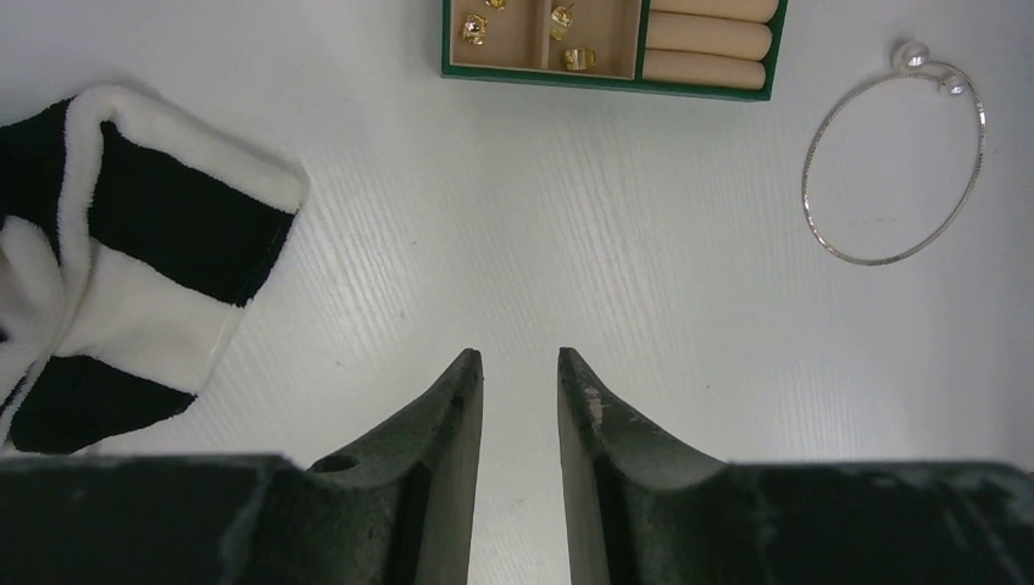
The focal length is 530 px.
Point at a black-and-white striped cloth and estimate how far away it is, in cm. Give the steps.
Pixel: (149, 210)
Opposite edges: (153, 100), (153, 423)
Size in pixels = 423 - 100 = 323 px
True size ≈ 15.3 cm
Depth = focal length × true size / size in pixels = 530 × 15.3 / 323 = 25.1 cm
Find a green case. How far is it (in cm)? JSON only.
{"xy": [454, 72], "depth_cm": 22.4}
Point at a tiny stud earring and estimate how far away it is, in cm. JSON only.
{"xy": [579, 57], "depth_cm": 24.5}
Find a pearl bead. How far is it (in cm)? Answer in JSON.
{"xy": [910, 57], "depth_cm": 26.6}
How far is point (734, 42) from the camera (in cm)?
24.1
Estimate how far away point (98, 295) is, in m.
0.24
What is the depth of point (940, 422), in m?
0.36
